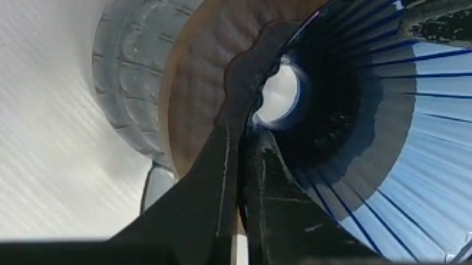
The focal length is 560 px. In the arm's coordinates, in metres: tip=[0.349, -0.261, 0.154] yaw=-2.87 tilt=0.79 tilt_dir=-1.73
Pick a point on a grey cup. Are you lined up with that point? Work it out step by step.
Grey cup: at (138, 30)
Spot straight below the gripper: (135, 71)
Gap right in the picture ≈ -0.002 m
Gap up in the picture ≈ 0.021 m
Picture right, in the arm's axes = (cos(yaw), sin(yaw)) = (cos(-2.87), sin(-2.87)) = (-0.963, -0.268)
Picture up, in the arm's axes = (-sin(yaw), cos(yaw)) = (0.268, -0.963)
Move = gap right × picture right + gap up × picture up = -0.002 × (-0.963, -0.268) + 0.021 × (0.268, -0.963) = (0.008, -0.020) m
Goal = tip + move = (0.349, -0.261) + (0.008, -0.020) = (0.357, -0.281) m
Distance to move = √(0.008² + (-0.020)²) = 0.022 m
Lined up (within 0.02 m)? 0.022 ≥ 0.02, so no
